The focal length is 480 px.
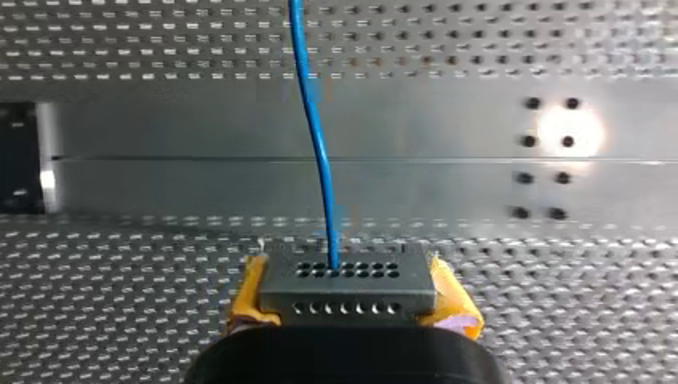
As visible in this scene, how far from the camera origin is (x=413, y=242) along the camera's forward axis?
0.421m

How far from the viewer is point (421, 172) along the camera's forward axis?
0.407 metres

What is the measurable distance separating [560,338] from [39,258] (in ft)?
1.572

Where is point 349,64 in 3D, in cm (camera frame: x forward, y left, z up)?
(39.7, -0.7, 11.6)

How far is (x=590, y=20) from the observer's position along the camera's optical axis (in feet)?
1.226

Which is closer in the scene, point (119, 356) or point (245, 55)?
point (245, 55)

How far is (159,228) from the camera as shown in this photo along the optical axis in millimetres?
434

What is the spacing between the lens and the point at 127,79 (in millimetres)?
410

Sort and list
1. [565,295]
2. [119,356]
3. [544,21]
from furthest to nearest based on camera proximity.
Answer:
[119,356], [565,295], [544,21]

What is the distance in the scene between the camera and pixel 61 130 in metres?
0.423

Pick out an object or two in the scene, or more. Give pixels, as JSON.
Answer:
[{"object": "blue cable", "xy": [315, 136]}, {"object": "grey perforated connector", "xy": [347, 288]}]

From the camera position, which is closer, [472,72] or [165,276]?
[472,72]

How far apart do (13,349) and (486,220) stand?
1.526 ft

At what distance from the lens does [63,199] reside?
435 millimetres

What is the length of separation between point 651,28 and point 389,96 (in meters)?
0.207

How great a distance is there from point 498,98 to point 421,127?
0.212 feet

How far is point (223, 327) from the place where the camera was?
1.476 feet

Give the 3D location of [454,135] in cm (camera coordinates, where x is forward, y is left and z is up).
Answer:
(39.9, -9.4, 5.8)
